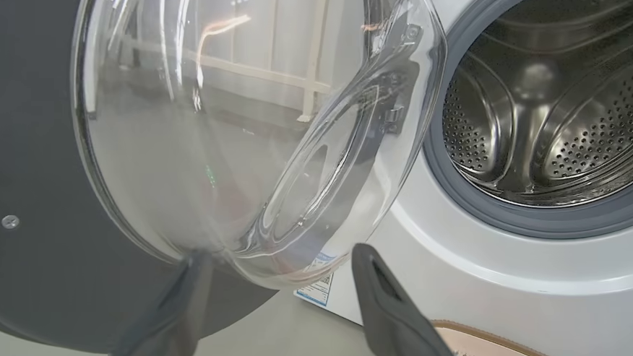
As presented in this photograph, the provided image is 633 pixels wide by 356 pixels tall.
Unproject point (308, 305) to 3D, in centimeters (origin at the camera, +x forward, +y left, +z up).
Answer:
(67.6, 1.5, -24.9)

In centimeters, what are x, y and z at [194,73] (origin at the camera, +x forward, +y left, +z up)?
(16.6, 5.8, 5.0)

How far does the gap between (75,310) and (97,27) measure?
0.474ft

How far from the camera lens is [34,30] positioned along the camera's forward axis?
12.5cm

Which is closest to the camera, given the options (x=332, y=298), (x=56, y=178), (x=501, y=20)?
(x=56, y=178)

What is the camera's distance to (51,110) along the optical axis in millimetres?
139

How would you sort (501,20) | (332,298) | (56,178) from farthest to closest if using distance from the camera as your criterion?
(332,298) → (501,20) → (56,178)

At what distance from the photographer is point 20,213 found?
0.139 metres

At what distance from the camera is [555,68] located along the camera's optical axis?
42.2cm

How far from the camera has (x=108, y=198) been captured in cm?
16.7

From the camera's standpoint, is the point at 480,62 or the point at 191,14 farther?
the point at 480,62

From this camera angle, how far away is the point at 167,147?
169mm

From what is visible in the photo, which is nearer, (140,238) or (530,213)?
(140,238)

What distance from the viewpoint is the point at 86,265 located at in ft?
0.568

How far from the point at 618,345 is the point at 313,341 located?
16.96 inches

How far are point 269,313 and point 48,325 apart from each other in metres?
0.508

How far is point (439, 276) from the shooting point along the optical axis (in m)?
0.540

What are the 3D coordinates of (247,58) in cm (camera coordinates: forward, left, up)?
(18.4, 3.6, 6.2)

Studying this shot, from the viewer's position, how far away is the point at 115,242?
0.180 meters

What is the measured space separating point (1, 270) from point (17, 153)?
5.3cm

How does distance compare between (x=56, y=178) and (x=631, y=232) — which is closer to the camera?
(x=56, y=178)

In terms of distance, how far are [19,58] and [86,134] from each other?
0.127 feet

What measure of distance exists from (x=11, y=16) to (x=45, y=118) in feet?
0.129
